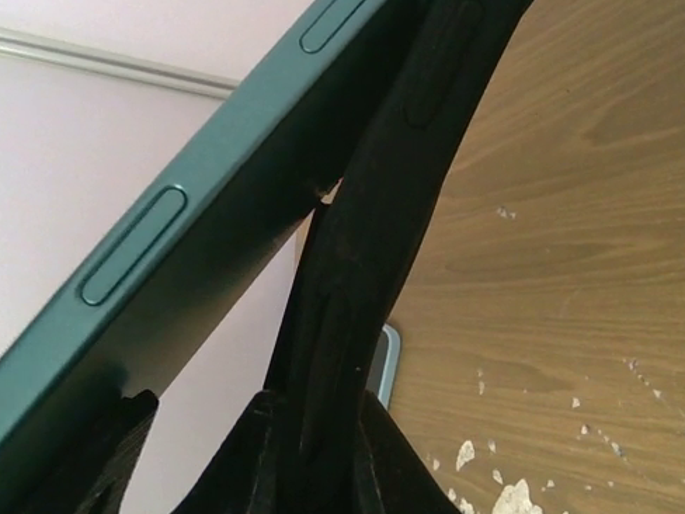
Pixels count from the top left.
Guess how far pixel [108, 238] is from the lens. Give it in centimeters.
6.5 centimeters or so.
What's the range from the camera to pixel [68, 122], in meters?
0.754 meters from the camera.
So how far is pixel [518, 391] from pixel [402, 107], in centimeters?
Close to 33.2 centimeters.
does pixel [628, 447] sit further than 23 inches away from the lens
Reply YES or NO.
NO.
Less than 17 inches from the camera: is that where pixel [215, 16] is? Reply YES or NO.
NO.
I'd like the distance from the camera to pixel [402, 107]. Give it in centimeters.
Depth: 6.8 centimeters.
